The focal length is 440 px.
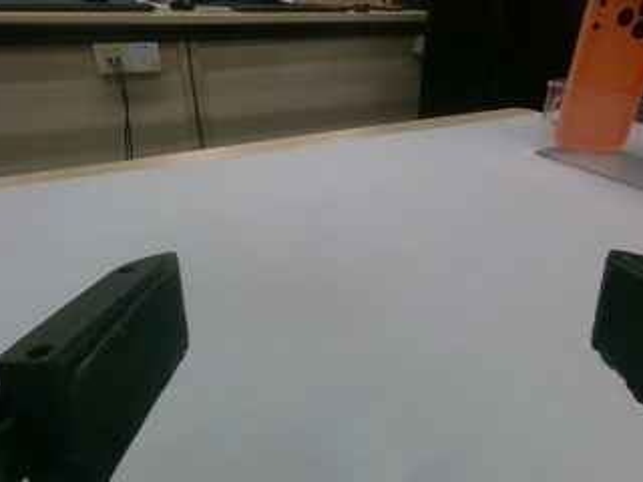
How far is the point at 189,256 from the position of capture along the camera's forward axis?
0.28 metres

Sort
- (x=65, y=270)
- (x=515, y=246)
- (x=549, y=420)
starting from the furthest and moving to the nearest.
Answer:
1. (x=515, y=246)
2. (x=65, y=270)
3. (x=549, y=420)

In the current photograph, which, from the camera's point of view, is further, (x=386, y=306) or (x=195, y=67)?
(x=195, y=67)

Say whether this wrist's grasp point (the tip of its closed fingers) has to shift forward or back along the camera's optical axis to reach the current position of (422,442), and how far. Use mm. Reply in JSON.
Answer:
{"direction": "forward", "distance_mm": 52}

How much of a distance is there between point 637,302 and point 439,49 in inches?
58.56

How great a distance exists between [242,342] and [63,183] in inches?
10.01

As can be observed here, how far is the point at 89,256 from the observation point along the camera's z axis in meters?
0.28

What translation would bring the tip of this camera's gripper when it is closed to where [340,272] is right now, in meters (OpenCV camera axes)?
(-0.004, 0.011, 0.150)

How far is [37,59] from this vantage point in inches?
46.71

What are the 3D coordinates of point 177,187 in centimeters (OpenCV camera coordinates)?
(-11.8, -4.4, 36.7)

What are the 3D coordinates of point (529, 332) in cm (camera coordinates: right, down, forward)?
(10.6, 4.7, 21.6)

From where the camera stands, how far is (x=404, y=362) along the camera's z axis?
7.87 inches

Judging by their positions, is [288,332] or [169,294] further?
[288,332]

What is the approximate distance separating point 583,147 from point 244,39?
124.1 cm

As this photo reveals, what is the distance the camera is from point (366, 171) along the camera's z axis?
0.40 metres

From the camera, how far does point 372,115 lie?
71.49 inches

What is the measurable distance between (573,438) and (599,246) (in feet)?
0.56

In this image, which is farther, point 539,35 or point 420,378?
point 539,35

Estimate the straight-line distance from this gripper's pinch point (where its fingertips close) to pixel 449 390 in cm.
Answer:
10.1

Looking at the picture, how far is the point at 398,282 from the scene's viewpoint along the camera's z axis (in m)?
0.25

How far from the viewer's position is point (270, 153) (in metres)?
0.43

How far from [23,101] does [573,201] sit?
4.507 feet

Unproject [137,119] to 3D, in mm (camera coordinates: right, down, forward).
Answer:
(-564, -374, 1374)

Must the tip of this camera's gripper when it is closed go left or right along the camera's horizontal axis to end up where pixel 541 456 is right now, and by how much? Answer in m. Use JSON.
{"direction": "right", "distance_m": 0.067}

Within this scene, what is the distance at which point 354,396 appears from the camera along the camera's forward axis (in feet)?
0.60

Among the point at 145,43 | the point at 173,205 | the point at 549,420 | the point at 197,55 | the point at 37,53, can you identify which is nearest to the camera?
the point at 549,420

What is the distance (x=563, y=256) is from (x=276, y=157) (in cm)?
26.7
